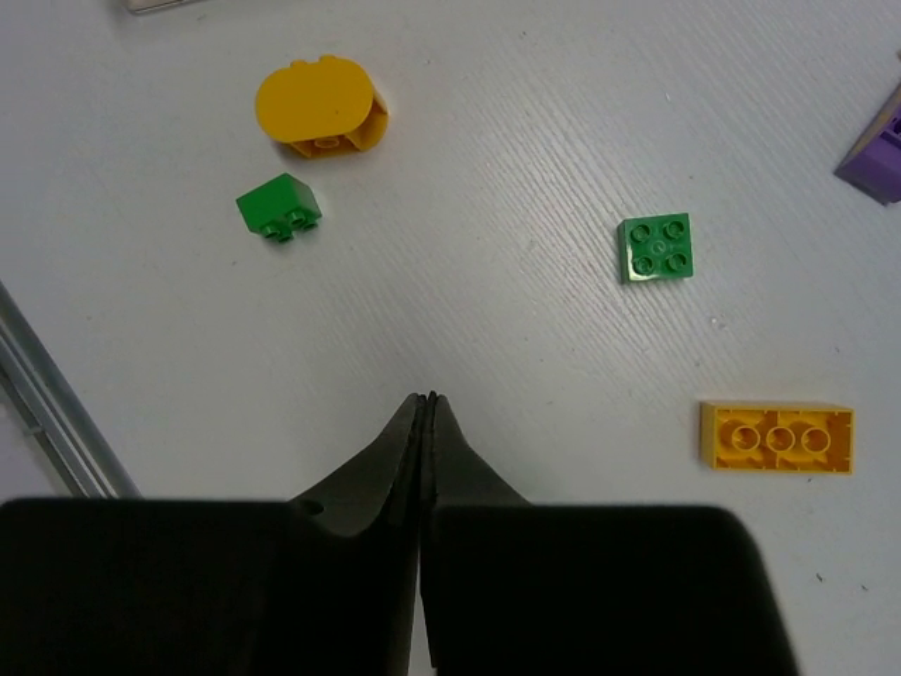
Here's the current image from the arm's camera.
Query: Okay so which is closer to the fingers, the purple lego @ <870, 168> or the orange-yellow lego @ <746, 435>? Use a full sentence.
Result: Of the purple lego @ <870, 168> and the orange-yellow lego @ <746, 435>, the manipulator's fingertips sit nearer to the orange-yellow lego.
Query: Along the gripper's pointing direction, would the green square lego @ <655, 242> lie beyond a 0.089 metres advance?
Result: Yes
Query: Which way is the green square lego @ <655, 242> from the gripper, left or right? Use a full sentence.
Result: In this image, the green square lego @ <655, 242> sits on the gripper's right.
